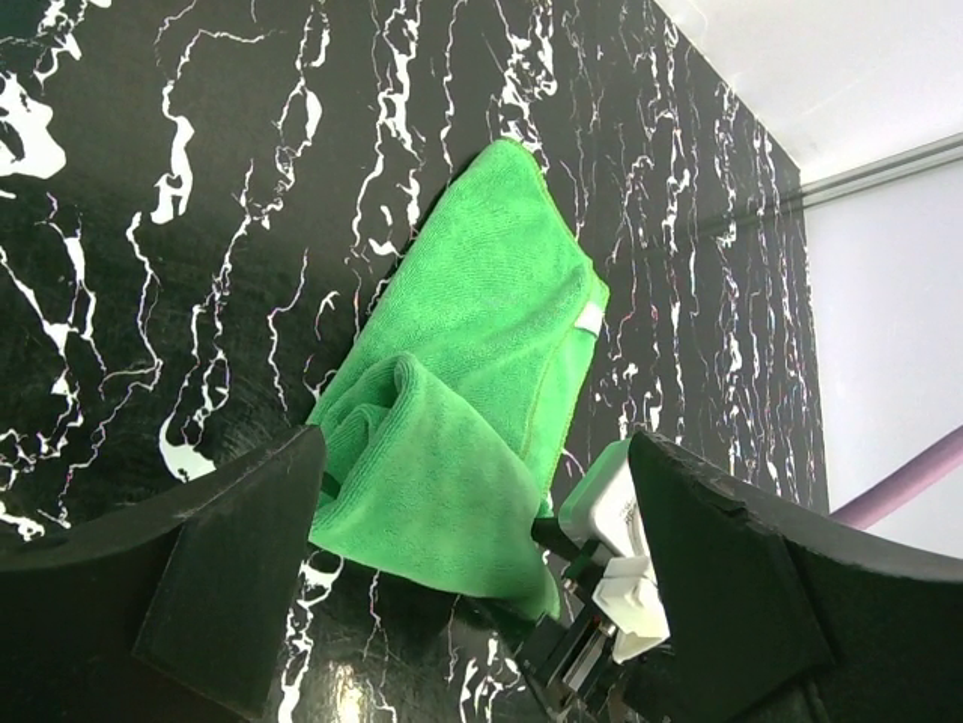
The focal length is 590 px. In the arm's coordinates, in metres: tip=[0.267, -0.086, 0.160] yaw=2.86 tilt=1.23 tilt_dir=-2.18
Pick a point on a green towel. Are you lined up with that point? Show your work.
Green towel: at (443, 414)
Where the gripper would land if lowered straight down: (242, 466)
Gap right in the picture ≈ 0.069 m
Gap up in the picture ≈ 0.025 m
Picture right, in the arm's axes = (cos(yaw), sin(yaw)) = (cos(2.86), sin(2.86)) = (-0.961, 0.278)
Picture up, in the arm's axes = (-sin(yaw), cos(yaw)) = (-0.278, -0.961)
Move = gap right * picture right + gap up * picture up = 0.069 * (-0.961, 0.278) + 0.025 * (-0.278, -0.961) = (-0.073, -0.005) m
Target = tip + move = (0.267, -0.086) + (-0.073, -0.005) = (0.194, -0.091) m
Length of the move = sqrt((-0.073)^2 + (-0.005)^2) = 0.073 m
Lined up (within 0.02 m)? 0.073 >= 0.02, so no
